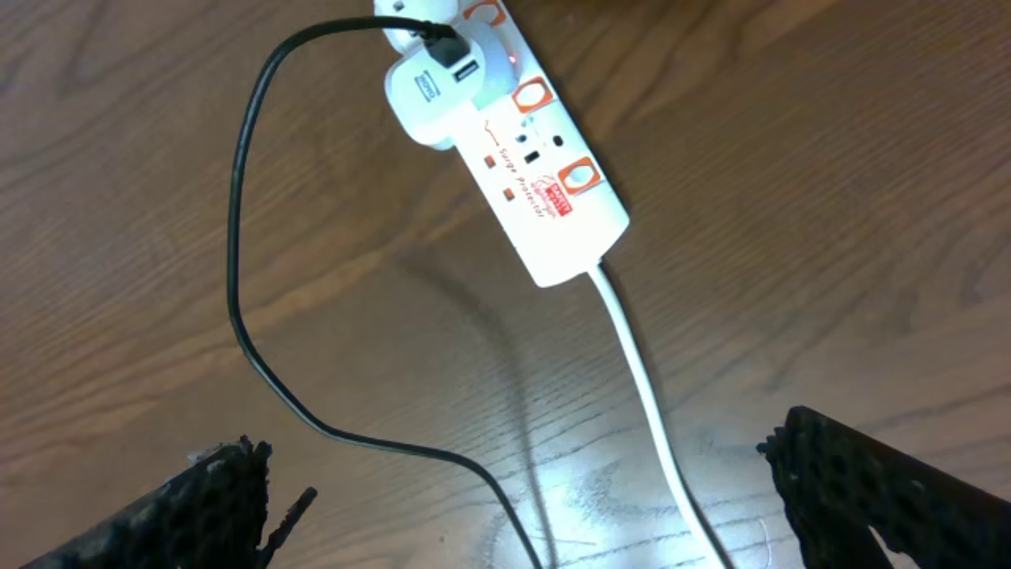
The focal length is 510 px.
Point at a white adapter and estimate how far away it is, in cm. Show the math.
Position in the image: (482, 108)
Opposite edges: (453, 64), (579, 274)
Size in the image = √((579 - 453)² + (274 - 64)²) = 245 px
Real size ≈ 13.2 cm
Depth = focal length · real size / size in the image = 510 · 13.2 / 245 = 27.5 cm
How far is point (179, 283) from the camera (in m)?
0.379
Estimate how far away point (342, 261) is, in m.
0.351
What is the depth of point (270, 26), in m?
0.346
